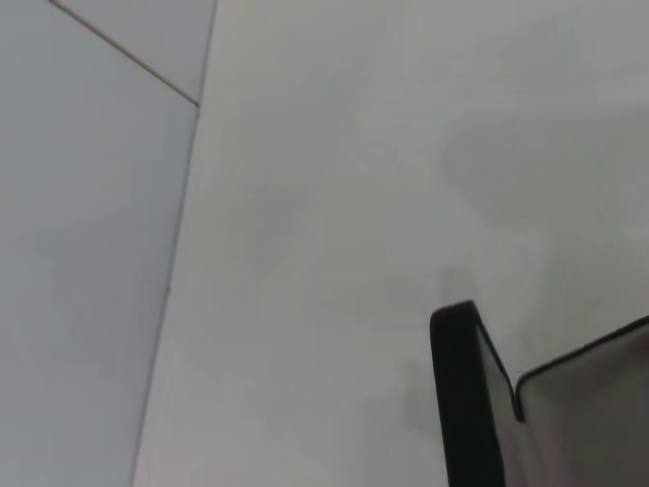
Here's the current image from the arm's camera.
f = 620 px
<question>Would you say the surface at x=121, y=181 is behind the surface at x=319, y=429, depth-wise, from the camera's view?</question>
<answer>Yes.</answer>
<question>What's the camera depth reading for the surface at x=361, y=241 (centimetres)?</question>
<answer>Around 33.4 centimetres.</answer>
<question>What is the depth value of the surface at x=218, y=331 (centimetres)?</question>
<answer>Around 36.8 centimetres.</answer>
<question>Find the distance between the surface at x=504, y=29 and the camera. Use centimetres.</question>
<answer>Around 32.9 centimetres.</answer>
